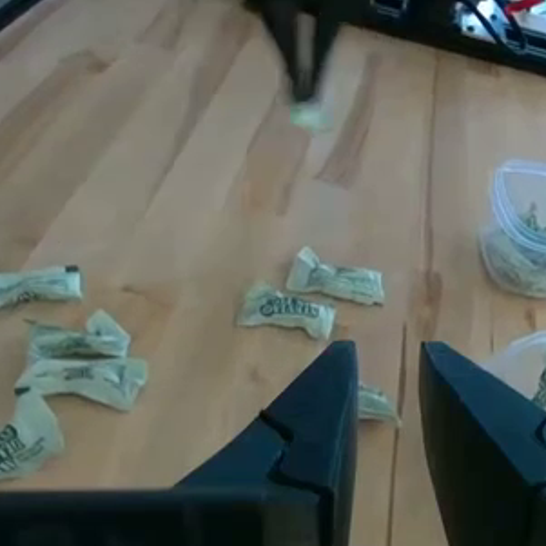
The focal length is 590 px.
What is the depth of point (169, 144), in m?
0.431
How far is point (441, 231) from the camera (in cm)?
42.6
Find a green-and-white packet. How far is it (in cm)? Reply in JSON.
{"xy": [107, 381], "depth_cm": 28.2}
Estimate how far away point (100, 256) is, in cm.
34.5
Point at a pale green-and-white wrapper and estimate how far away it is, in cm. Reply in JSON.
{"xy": [4, 454], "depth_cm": 25.1}
